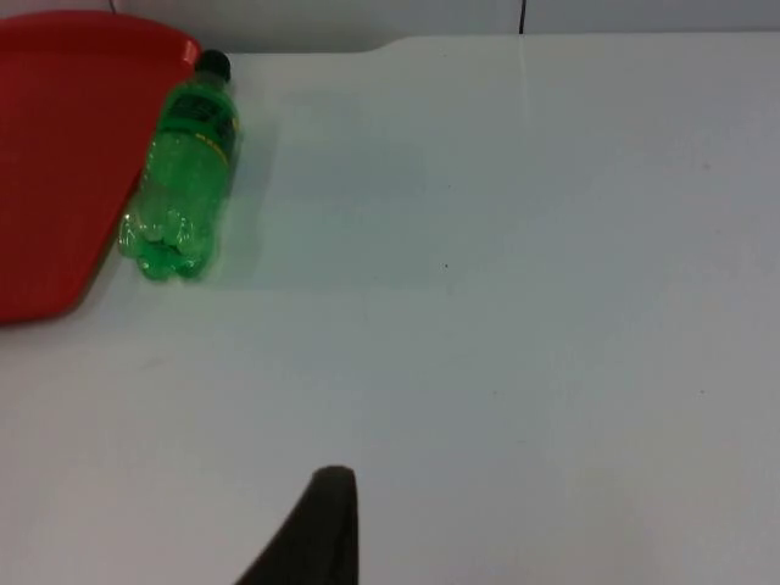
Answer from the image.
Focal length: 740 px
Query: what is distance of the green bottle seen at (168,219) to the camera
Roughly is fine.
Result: ~51 centimetres
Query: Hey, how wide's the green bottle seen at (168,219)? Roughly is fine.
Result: ~6 centimetres
